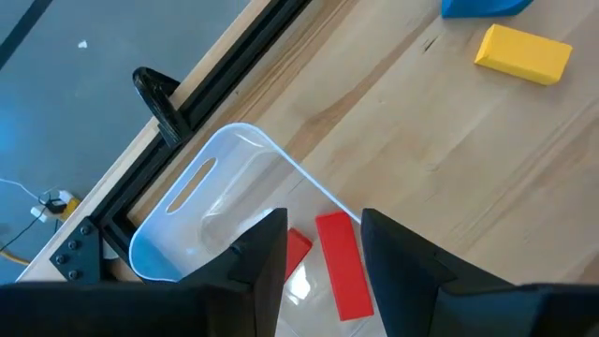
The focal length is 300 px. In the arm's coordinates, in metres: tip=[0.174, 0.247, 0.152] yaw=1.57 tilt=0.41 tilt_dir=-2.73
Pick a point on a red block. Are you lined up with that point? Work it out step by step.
Red block: at (333, 224)
Spot straight below the gripper: (346, 197)
Error right in the picture: about -0.011 m
Error up in the picture: about -0.021 m
Picture right, in the arm's axes = (cos(yaw), sin(yaw)) = (cos(1.57), sin(1.57)) = (0.001, 1.000)
Picture up, in the arm's axes = (-sin(yaw), cos(yaw)) = (-1.000, 0.001)
Move = error right * picture right + error up * picture up = -0.011 * (0.001, 1.000) + (-0.021) * (-1.000, 0.001) = (0.021, -0.011) m
Goal = tip + move = (0.174, 0.247) + (0.021, -0.011) = (0.195, 0.236) m
Length of the move = sqrt(0.021^2 + (-0.011)^2) = 0.024 m
Lined up (within 0.02 m)? 0.024 >= 0.02, so no
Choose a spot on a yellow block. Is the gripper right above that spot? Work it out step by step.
Yellow block: at (517, 52)
Spot straight below the gripper: (346, 197)
Error right in the picture: about 0.136 m
Error up in the picture: about 0.117 m
Picture right, in the arm's axes = (cos(yaw), sin(yaw)) = (cos(1.57), sin(1.57)) = (0.001, 1.000)
Picture up, in the arm's axes = (-sin(yaw), cos(yaw)) = (-1.000, 0.001)
Move = error right * picture right + error up * picture up = 0.136 * (0.001, 1.000) + 0.117 * (-1.000, 0.001) = (-0.117, 0.136) m
Goal = tip + move = (0.174, 0.247) + (-0.117, 0.136) = (0.057, 0.383) m
Length of the move = sqrt((-0.117)^2 + 0.136^2) = 0.179 m
Lined up (within 0.02 m)? 0.179 >= 0.02, so no
